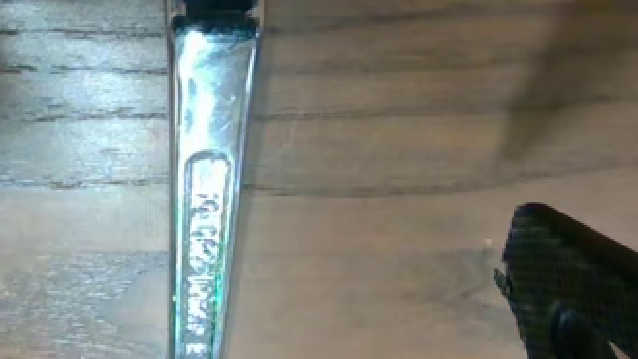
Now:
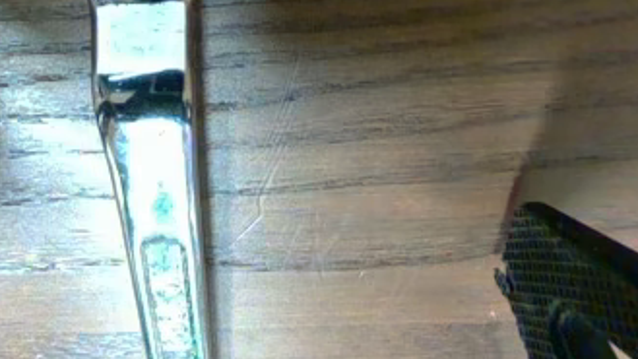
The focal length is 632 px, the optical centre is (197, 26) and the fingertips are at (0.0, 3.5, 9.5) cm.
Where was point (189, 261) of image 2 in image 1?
[230, 183]
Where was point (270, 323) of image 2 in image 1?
[282, 246]
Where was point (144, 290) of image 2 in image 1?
[181, 208]
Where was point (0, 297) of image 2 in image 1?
[20, 214]
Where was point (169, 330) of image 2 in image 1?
[199, 247]
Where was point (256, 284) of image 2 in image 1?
[274, 208]
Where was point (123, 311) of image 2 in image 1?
[142, 230]
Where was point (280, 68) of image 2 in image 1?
out of view
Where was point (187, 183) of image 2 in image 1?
[242, 102]
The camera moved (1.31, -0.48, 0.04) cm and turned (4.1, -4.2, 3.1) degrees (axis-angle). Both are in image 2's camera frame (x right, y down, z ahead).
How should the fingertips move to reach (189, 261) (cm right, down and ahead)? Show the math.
Same point in image 1: (230, 183)
Lens distortion: small
With the camera's turn undone = (230, 183) rotated by (-4.1, 4.2, -3.1) degrees = (288, 230)
Disparity in x = 288 - 189 = 99 px
Pixels from centre = 288 - 197 = 91 px
Depth = (focal length · move right - pixels from centre · move ahead) / disparity = (632 · 1.31 - 91 · 0.04) / 99 = (827.92 - 3.64) / 99 = 824.28 / 99 = 8.3 cm
Right of the camera = (x - centre x) · depth / focal length = (189 - 197) · 8.3 / 632 = -0.1 cm
Down from the camera = (y - centre y) · depth / focal length = (261 - 26) · 8.3 / 632 = 3.1 cm
From the fingertips = (right, down, depth) - fingertips = (-0.1, 3.1, 8.3) - (0.0, 3.5, 9.5) = (-0.1, -0.4, -1.2) cm
Between the fingers? yes
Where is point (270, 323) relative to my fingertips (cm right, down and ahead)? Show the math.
Same point in image 1: (282, 246)
Lens distortion: small
With the camera's turn undone = (282, 246) rotated by (-4.1, 4.2, -3.1) degrees = (346, 295)
Disparity in x = 346 - 270 = 76 px
Pixels from centre = 346 - 197 = 149 px
Depth = (focal length · move right - pixels from centre · move ahead) / disparity = (632 · 1.31 - 149 · 0.04) / 76 = (827.92 - 5.96) / 76 = 821.96 / 76 = 10.8 cm
Right of the camera = (x - centre x) · depth / focal length = (270 - 197) · 10.8 / 632 = 1.2 cm
Down from the camera = (y - centre y) · depth / focal length = (323 - 26) · 10.8 / 632 = 5.1 cm
From the fingertips = (right, down, depth) - fingertips = (1.2, 5.1, 10.8) - (0.0, 3.5, 9.5) = (1.2, 1.6, 1.3) cm
Between the fingers? no
